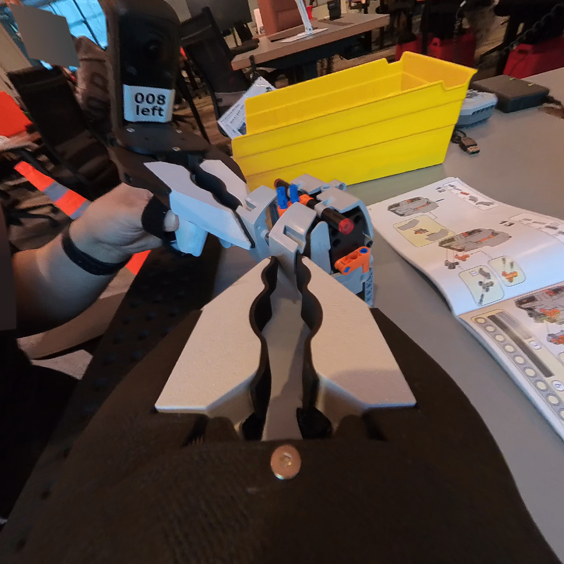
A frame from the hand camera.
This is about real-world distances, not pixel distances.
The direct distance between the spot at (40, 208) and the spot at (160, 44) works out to 344.5 centimeters.
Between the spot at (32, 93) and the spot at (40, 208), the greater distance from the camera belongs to the spot at (40, 208).
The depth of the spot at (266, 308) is 10.6 centimeters.
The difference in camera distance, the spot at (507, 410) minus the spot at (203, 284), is -12.7 centimeters.
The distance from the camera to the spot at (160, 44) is 18.4 centimeters.
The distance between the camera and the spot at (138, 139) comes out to 20.7 centimeters.
